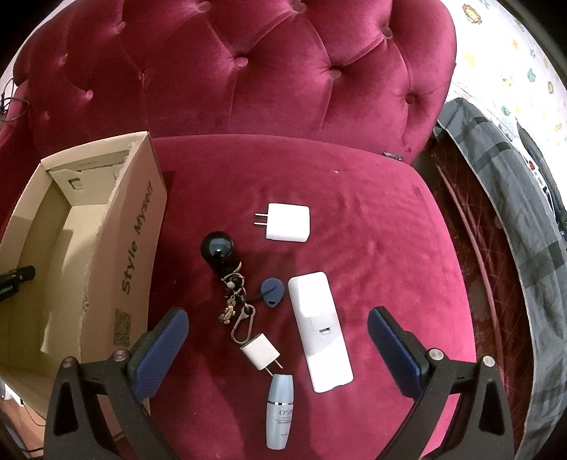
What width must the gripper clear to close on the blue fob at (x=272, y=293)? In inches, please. Something like 1.1 inches.
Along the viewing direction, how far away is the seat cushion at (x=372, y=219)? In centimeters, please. The depth is 30.8 centimeters.
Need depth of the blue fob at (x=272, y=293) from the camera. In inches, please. It's about 9.4 inches away.
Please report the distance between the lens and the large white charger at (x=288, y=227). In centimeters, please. The camera is 25.3 centimeters from the large white charger at (x=288, y=227).
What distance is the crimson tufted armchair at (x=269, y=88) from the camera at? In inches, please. The crimson tufted armchair at (x=269, y=88) sits about 12.7 inches away.
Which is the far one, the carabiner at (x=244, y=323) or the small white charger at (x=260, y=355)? The carabiner, it's more distant.
